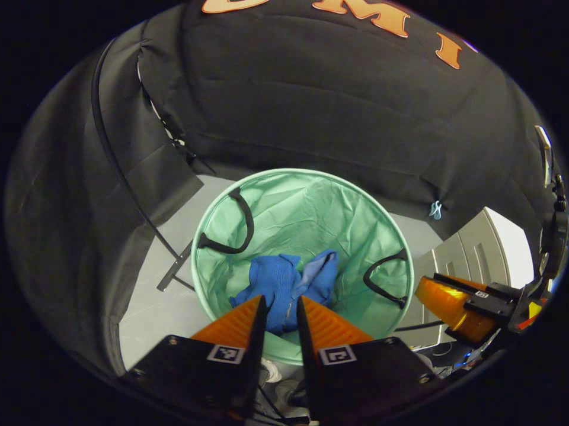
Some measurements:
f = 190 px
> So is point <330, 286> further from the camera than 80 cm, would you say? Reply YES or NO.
NO
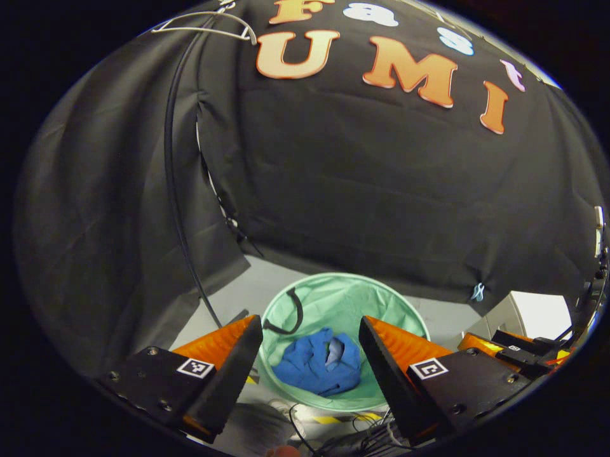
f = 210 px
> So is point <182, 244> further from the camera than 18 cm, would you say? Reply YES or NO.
YES
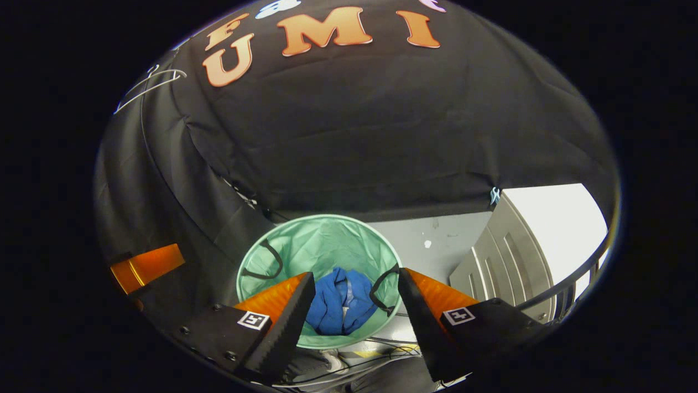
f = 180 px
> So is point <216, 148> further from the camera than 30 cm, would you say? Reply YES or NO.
YES
